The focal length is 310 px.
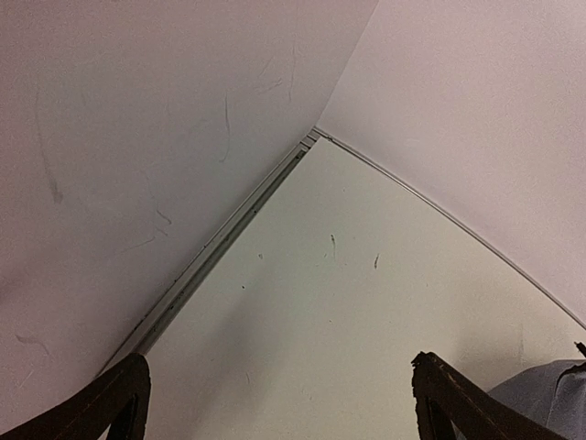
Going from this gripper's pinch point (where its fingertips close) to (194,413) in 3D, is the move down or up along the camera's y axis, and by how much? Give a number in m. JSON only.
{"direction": "down", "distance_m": 0.104}

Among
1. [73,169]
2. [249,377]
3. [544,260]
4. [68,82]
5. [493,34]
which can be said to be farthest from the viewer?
[544,260]

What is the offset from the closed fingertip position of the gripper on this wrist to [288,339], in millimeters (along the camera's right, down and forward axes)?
(3, 64, 180)

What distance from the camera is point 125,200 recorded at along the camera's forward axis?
13.6 centimetres

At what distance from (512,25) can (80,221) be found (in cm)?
53.6

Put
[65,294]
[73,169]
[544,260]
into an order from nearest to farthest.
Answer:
[73,169]
[65,294]
[544,260]

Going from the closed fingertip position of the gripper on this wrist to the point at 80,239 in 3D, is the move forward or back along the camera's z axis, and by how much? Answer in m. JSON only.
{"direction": "forward", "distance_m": 0.022}

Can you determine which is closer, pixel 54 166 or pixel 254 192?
pixel 54 166

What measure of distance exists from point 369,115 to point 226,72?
40.4cm

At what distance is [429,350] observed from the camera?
0.31 m

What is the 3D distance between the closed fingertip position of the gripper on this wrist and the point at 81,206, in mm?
100

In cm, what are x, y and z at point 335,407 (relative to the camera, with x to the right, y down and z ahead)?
(4.5, 17.4, 24.2)

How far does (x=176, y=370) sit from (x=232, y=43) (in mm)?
236

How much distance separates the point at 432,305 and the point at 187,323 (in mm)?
296

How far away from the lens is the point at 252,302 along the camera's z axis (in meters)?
0.29

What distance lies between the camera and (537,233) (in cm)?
47.0

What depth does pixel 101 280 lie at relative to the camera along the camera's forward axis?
149mm

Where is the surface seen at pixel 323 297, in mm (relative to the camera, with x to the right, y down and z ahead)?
(40, 86, 316)

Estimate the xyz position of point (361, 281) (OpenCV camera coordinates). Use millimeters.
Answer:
(87, 78, 346)

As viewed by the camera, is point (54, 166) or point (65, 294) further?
point (65, 294)

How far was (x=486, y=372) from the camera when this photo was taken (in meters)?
0.31

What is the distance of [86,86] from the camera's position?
7.8cm

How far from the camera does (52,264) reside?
0.10m

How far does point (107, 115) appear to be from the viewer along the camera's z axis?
9.5 centimetres

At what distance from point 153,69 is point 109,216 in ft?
0.23

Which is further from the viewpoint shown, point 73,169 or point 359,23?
point 359,23

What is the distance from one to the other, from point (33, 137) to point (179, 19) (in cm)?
6.7
